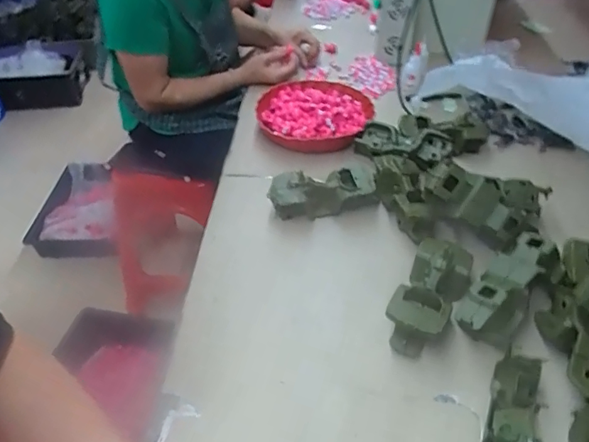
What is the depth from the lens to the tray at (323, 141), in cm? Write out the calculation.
Opposite edges: (256, 115), (375, 115)
Physical span across the view ≈ 25.5 cm
Apparent span = 375 - 256 = 119 px
Focal length ≈ 500 px
Distance = focal length × physical span / apparent span = 500 × 25.5 / 119 = 107.1 cm
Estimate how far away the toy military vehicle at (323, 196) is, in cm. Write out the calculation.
Opposite edges: (267, 197), (376, 188)
Physical span across the view ≈ 18.9 cm
Apparent span = √((376 - 267)² + (197 - 188)²) = 109 px
Distance = focal length × physical span / apparent span = 500 × 18.9 / 109 = 86.7 cm
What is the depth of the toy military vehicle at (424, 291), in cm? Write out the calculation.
Opposite edges: (455, 243), (398, 353)
Physical span across the view ≈ 17.3 cm
Apparent span = √((455 - 398)² + (353 - 243)²) = 124 px
Distance = focal length × physical span / apparent span = 500 × 17.3 / 124 = 69.8 cm
